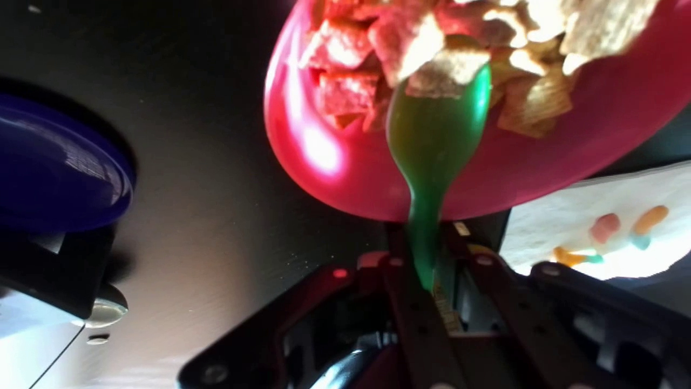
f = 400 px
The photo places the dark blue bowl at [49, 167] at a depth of 17.7 cm.
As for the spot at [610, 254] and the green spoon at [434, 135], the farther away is the spot at [610, 254].
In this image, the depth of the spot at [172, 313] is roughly 33.3 cm.
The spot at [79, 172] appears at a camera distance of 18.2 cm.
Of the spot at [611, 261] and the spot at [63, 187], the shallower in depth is the spot at [63, 187].
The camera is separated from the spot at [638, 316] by 9.9 cm.
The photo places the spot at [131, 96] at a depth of 15.6 cm.
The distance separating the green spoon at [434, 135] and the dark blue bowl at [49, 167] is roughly 16.9 cm.
